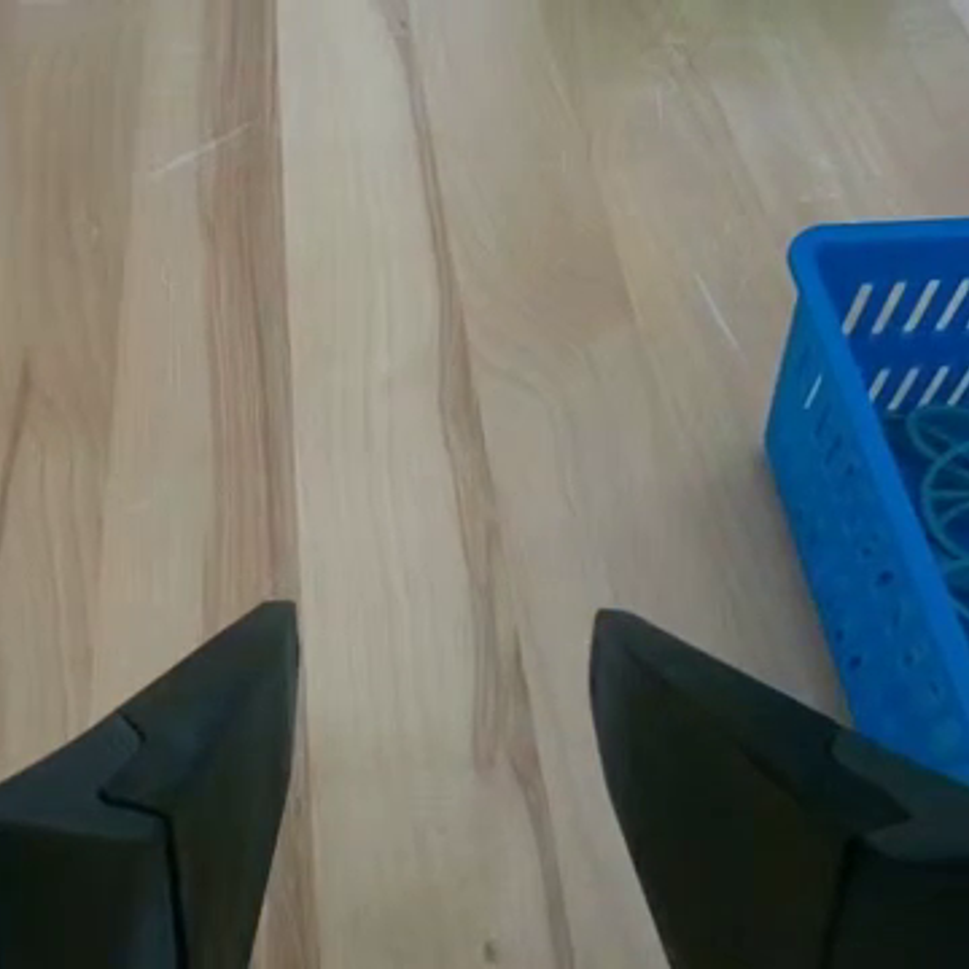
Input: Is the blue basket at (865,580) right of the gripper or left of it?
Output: Looks like right.
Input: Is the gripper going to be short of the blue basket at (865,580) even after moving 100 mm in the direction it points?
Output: no
